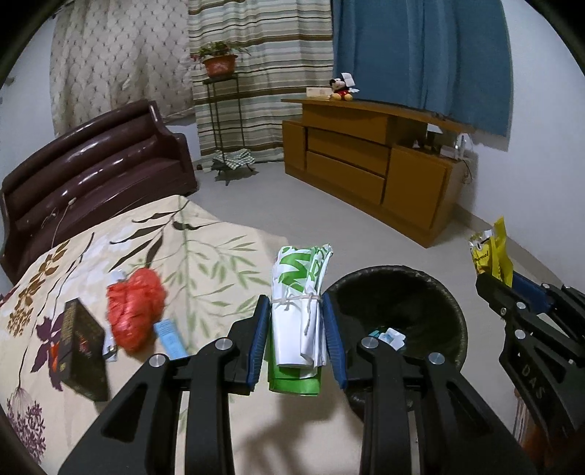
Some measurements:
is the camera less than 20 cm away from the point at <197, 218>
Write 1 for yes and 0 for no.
0

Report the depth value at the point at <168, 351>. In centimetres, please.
That's 14.6 cm.

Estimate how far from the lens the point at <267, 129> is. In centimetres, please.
Depth: 194.7 cm.

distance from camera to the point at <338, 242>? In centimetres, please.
119.1 cm.

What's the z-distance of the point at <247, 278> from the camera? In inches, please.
8.8 in.

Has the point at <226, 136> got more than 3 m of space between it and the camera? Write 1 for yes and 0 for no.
0

